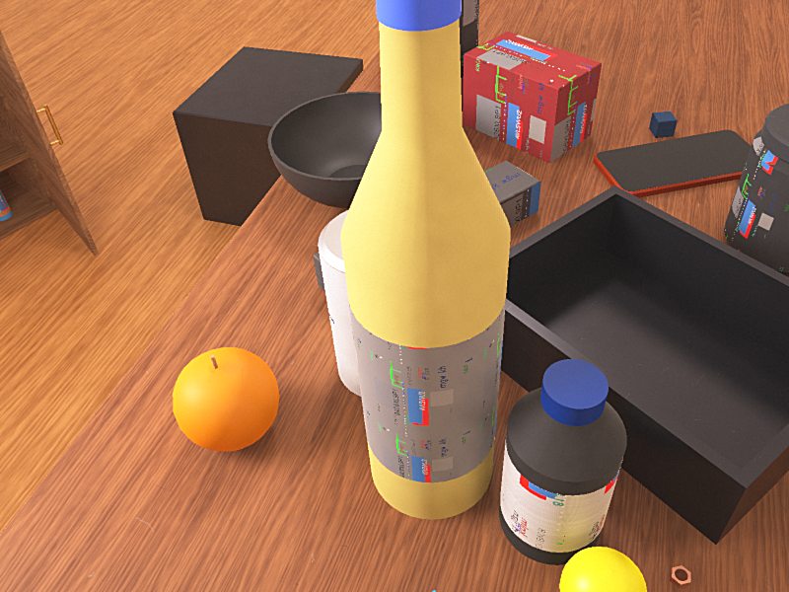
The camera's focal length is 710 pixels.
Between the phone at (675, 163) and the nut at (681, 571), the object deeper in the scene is the phone.
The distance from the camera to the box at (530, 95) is 657 mm.
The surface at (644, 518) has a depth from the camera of 414 mm.
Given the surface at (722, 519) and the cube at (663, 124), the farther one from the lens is the cube at (663, 124).
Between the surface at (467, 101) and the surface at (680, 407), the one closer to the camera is the surface at (680, 407).
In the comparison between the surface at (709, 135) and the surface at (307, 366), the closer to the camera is the surface at (307, 366).
